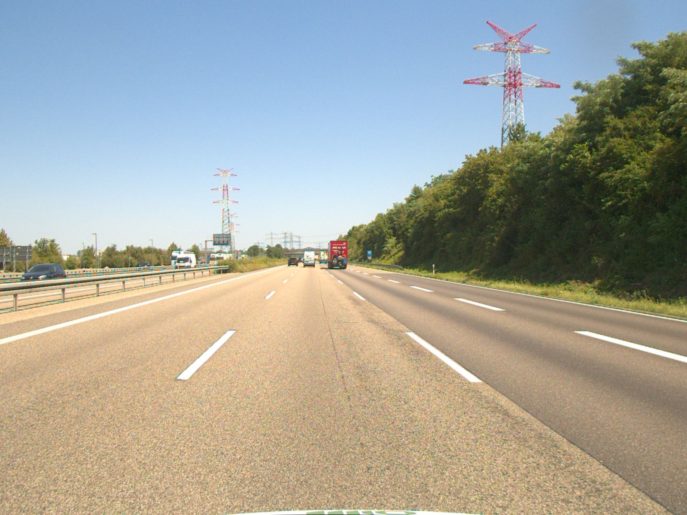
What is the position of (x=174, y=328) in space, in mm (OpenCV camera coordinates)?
(-3777, 1507, 15419)

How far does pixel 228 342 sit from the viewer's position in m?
13.0

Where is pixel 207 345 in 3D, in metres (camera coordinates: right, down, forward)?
(-2.45, 1.51, 12.37)

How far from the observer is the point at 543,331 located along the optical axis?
15059 mm

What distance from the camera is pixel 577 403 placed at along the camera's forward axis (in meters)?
7.70

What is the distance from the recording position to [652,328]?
52.1ft

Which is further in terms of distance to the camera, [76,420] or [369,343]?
[369,343]

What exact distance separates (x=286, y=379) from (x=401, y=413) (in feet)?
7.88

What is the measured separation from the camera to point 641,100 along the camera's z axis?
3795cm

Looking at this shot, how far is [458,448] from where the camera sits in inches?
230

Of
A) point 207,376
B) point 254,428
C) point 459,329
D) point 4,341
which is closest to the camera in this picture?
point 254,428

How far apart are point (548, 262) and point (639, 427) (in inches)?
1450

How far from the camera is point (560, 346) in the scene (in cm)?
1260

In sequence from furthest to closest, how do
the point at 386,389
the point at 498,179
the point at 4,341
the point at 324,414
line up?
the point at 498,179 → the point at 4,341 → the point at 386,389 → the point at 324,414

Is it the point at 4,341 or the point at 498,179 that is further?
the point at 498,179

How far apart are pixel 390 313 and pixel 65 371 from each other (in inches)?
473

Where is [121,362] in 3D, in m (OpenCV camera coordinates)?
(-3.34, 1.50, 10.38)

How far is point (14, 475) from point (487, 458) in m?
3.54

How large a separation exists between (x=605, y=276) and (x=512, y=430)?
28.6 meters

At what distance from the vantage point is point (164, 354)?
437 inches

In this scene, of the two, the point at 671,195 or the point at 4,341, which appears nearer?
the point at 4,341

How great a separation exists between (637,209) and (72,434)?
1214 inches

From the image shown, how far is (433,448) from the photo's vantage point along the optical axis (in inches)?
229
